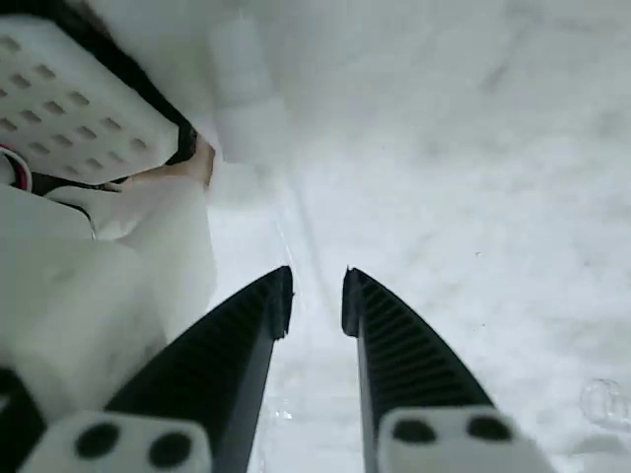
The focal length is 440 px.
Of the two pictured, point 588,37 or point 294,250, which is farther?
point 294,250

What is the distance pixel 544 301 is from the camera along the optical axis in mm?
191

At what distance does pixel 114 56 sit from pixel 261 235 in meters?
0.09

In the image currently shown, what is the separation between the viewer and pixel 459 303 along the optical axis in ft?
0.65

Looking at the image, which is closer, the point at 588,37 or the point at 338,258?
the point at 588,37

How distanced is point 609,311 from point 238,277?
16.7 centimetres

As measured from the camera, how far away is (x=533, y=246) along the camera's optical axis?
18.0cm

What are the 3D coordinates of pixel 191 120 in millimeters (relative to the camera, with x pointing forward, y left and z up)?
(181, 54, 47)

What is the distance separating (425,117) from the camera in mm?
162

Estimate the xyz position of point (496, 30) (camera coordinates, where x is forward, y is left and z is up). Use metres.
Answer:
(0.145, -0.056, 0.067)

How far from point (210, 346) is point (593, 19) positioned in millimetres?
150

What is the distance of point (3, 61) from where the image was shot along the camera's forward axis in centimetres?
15.2

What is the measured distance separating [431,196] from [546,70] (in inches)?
2.28

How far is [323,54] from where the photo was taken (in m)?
0.16

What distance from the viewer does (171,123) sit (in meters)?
0.17

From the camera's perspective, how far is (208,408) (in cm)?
8.7

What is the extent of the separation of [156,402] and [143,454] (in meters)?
0.02

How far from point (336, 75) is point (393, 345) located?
101mm

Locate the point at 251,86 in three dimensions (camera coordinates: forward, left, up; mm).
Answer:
(163, 26, 55)

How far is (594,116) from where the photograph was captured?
0.15 metres

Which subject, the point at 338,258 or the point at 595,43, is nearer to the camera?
the point at 595,43
